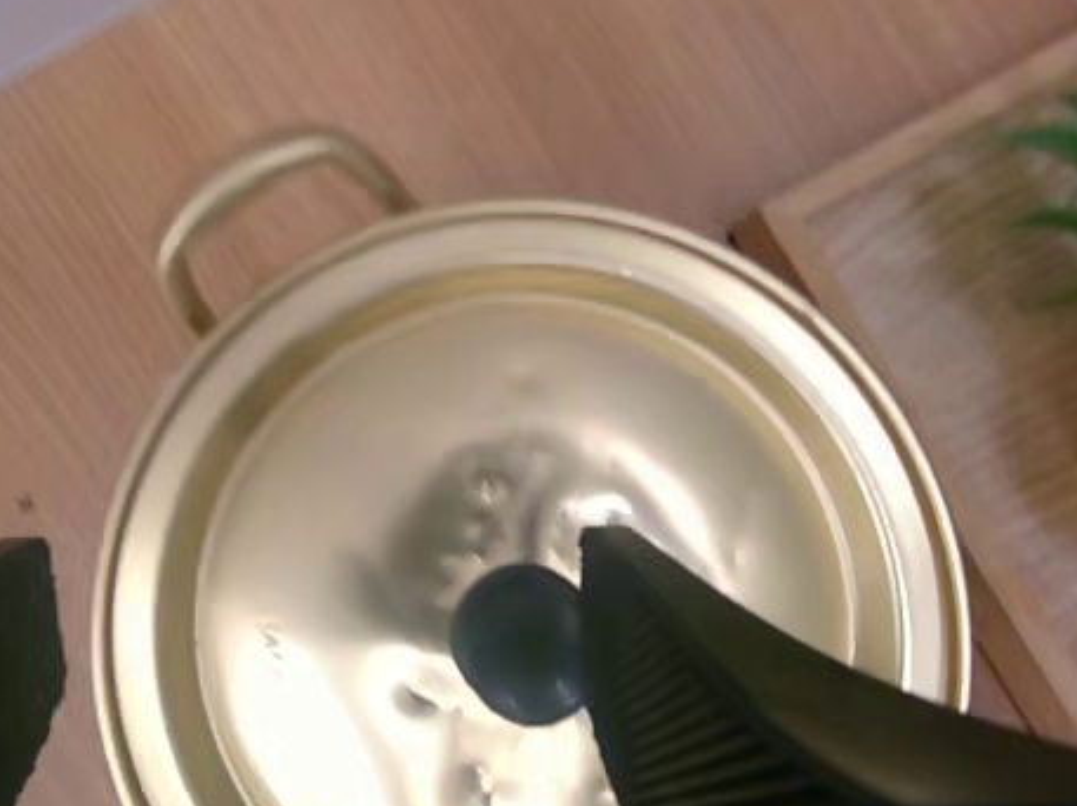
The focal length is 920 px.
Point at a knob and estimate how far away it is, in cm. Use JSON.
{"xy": [522, 644], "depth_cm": 15.6}
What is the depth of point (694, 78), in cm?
26.8
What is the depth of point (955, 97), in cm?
26.3
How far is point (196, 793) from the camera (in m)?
0.18
